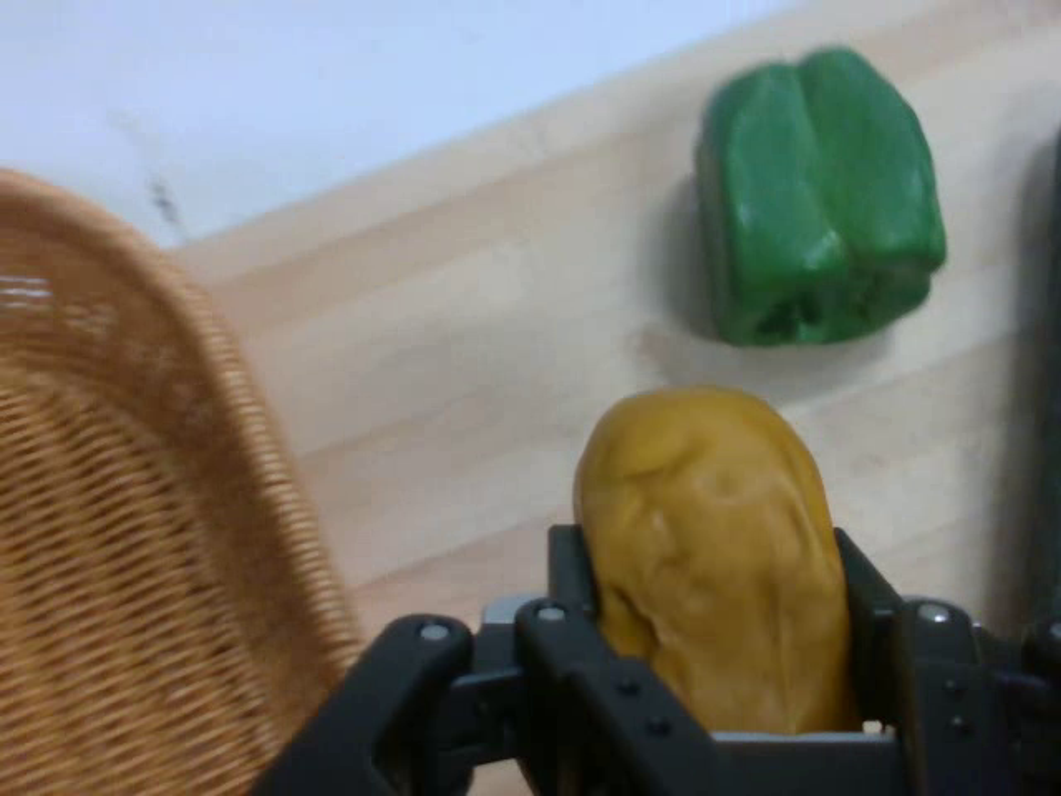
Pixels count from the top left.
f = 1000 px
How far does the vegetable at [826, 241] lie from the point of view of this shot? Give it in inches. 11.1 inches.
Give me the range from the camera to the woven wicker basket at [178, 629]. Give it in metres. 0.318 metres.
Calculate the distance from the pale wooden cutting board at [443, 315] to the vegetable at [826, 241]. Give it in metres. 0.133 metres.
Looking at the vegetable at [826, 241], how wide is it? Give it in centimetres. 6.7 centimetres.
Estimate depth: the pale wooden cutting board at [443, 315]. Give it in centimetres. 34.9 centimetres.
